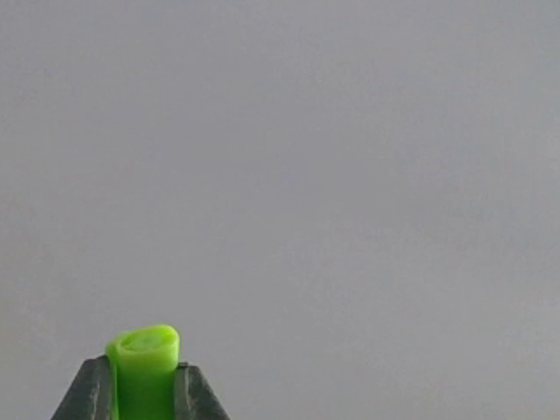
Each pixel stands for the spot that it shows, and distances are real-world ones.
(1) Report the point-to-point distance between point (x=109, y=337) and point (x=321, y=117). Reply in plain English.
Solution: Point (x=109, y=337) and point (x=321, y=117) are 0.349 metres apart.
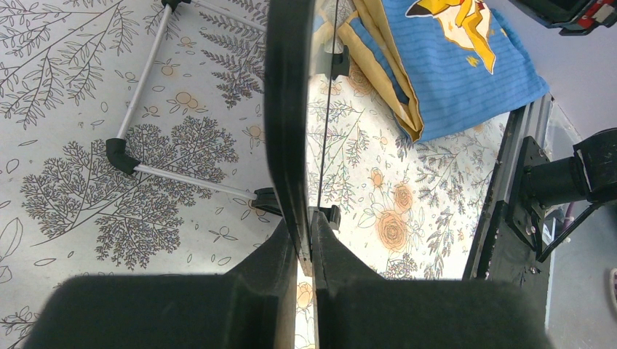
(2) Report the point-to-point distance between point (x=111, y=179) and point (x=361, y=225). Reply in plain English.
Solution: Point (x=111, y=179) and point (x=361, y=225) are 0.201 metres apart.
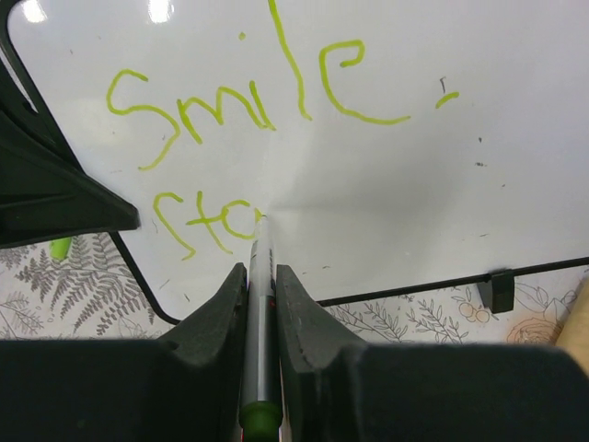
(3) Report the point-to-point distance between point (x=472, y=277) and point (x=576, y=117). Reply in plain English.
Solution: Point (x=472, y=277) and point (x=576, y=117) are 0.106 metres apart.
